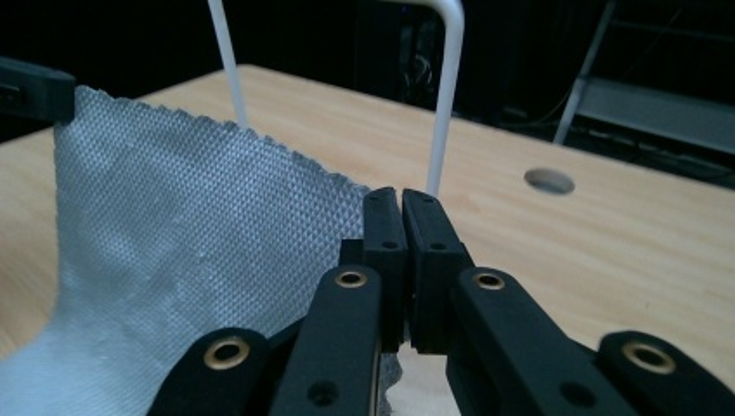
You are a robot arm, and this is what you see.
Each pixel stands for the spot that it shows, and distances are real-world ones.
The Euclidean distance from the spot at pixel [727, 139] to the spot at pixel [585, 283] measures 1440 mm.
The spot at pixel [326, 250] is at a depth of 119 mm.
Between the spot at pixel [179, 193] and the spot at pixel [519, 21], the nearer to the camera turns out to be the spot at pixel [179, 193].
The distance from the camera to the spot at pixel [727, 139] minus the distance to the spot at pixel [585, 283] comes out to 963 mm.
